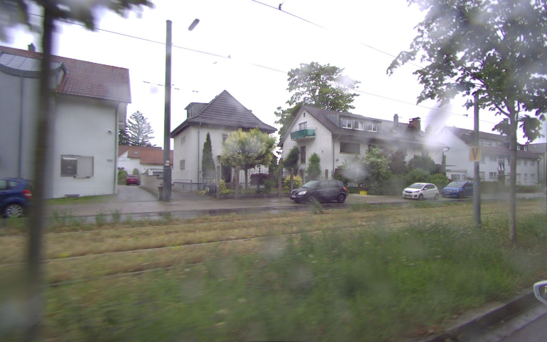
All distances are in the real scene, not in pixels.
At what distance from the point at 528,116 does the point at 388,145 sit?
1262 inches

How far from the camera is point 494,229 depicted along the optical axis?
6199 mm

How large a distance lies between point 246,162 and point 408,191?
1443cm

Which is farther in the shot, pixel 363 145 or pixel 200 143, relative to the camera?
pixel 363 145

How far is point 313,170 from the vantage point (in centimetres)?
3311

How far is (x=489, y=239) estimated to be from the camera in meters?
5.53

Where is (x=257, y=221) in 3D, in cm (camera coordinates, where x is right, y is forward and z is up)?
(-63, 959, -157)

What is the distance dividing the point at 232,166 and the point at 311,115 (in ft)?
47.3

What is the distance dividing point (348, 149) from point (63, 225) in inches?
1150

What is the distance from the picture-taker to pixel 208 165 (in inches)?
1033

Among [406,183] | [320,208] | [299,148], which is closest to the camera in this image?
[320,208]

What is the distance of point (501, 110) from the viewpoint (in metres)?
5.75

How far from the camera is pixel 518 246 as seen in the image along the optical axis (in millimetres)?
5588

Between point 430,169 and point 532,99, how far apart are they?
108ft

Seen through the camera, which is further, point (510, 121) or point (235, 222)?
point (235, 222)

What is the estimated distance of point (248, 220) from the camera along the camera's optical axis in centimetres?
991

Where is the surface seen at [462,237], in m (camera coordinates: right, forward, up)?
(3.64, 5.45, -1.20)

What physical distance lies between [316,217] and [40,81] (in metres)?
9.50

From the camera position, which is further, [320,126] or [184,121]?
[320,126]

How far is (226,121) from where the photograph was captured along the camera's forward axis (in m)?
28.2

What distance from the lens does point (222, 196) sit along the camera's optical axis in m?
20.1

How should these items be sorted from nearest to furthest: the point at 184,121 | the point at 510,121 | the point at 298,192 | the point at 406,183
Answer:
the point at 510,121 → the point at 298,192 → the point at 184,121 → the point at 406,183

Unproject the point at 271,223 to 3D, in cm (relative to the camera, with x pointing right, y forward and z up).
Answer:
(-13, 903, -157)
